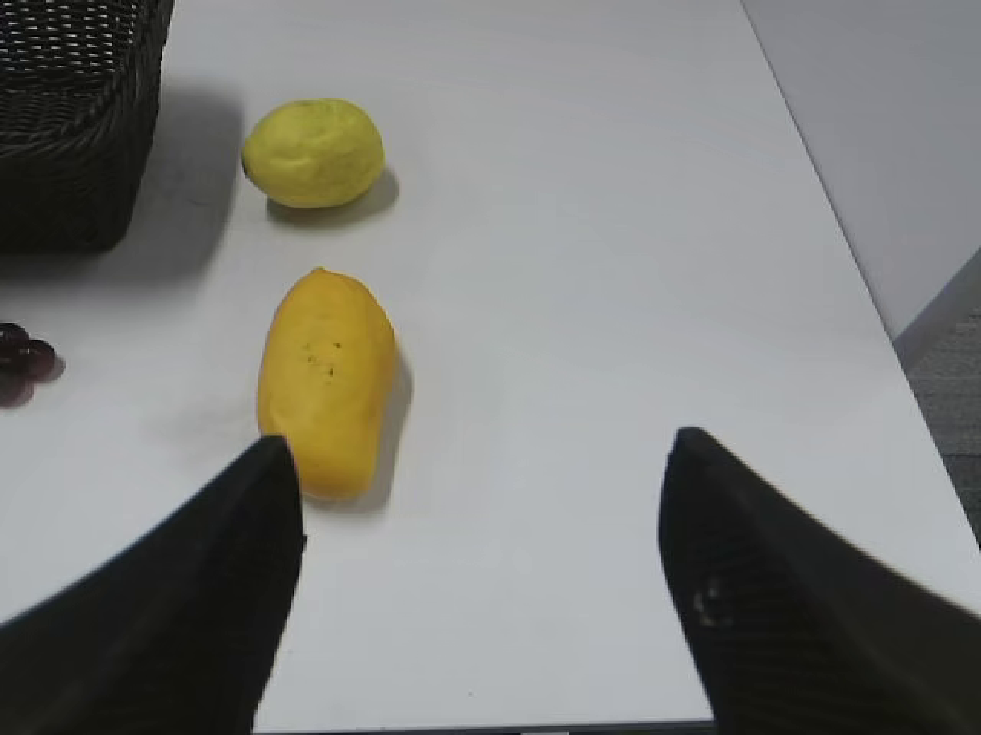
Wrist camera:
right of the claw: the mango at 324,382?
a) Yes
b) No
Answer: b
From the camera, how far is the mango at 324,382?
a) 65.9 centimeters
b) 32.2 centimeters
Answer: b
